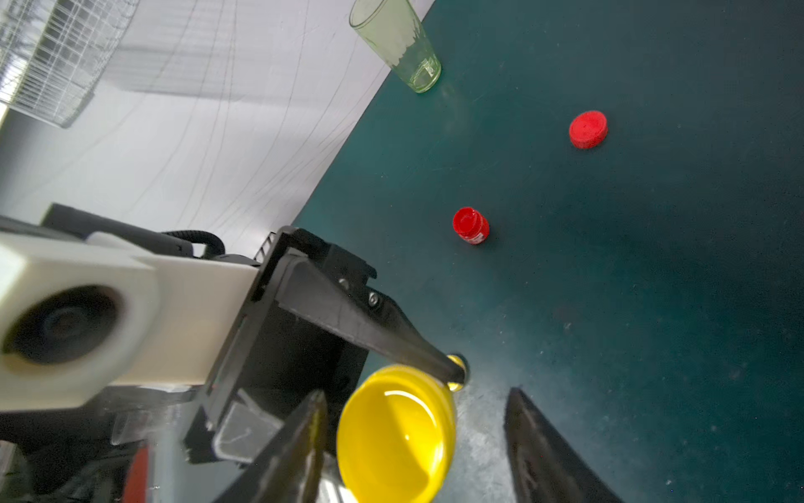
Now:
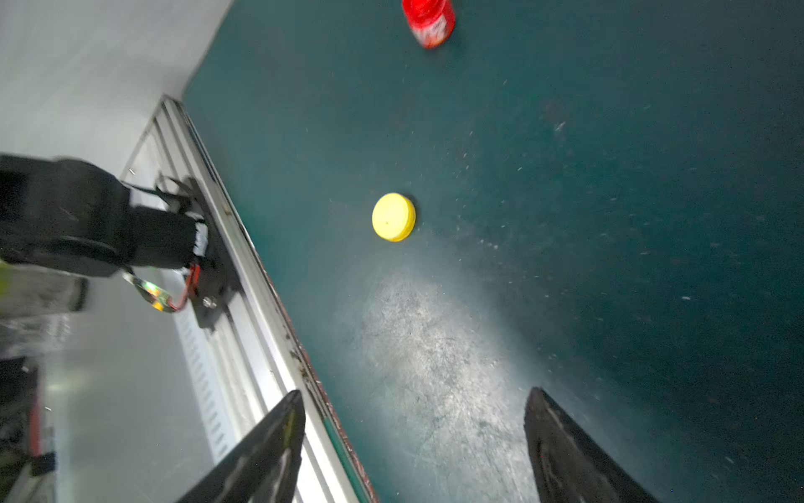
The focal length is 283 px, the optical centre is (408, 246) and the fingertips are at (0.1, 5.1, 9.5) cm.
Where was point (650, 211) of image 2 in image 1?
[637, 406]
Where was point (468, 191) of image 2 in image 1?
[505, 362]
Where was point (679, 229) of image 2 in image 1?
[660, 425]
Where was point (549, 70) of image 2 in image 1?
[558, 280]
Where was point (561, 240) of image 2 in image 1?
[575, 416]
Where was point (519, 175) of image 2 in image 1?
[541, 357]
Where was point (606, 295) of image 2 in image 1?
[611, 469]
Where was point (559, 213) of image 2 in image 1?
[572, 394]
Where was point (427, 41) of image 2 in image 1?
[470, 242]
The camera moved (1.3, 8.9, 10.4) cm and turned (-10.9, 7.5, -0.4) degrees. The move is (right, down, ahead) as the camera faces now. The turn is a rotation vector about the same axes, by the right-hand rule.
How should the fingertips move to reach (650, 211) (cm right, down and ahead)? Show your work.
Same point in image 1: (637, 406)
Lens distortion: small, but non-square pixels can throw off triangulation
Depth ≈ 15.3 cm
Right of the camera = (x - centre x) × depth / focal length = (650 - 408) × 15.3 / 283 = 13.1 cm
Down from the camera = (y - centre y) × depth / focal length = (211 - 246) × 15.3 / 283 = -1.9 cm
From the fingertips = (right, down, depth) - fingertips = (13.1, -1.9, 15.3) - (0.1, 5.1, 9.5) = (13.0, -7.0, 5.8) cm
Would the fingertips close on that exact spot? no
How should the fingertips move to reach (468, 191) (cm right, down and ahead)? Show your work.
Same point in image 1: (505, 362)
Lens distortion: small, but non-square pixels can throw off triangulation
Depth ≈ 20.5 cm
Right of the camera ≈ 4.3 cm
Down from the camera ≈ -3.7 cm
From the fingertips = (right, down, depth) - fingertips = (4.3, -3.7, 20.5) - (0.1, 5.1, 9.5) = (4.2, -8.8, 11.0) cm
Would the fingertips close on that exact spot? no
